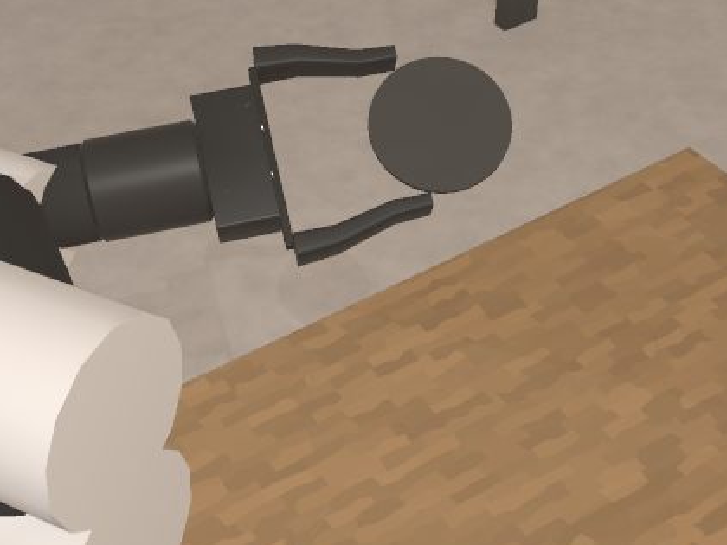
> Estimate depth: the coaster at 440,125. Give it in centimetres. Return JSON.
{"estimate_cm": 76.4}
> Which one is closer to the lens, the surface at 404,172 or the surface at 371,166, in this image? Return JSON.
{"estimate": "surface at 404,172"}
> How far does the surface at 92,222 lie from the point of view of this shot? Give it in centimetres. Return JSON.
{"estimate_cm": 71.3}
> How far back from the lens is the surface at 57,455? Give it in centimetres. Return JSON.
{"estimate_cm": 36.8}
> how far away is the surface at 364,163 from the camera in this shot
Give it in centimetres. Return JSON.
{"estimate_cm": 199.5}
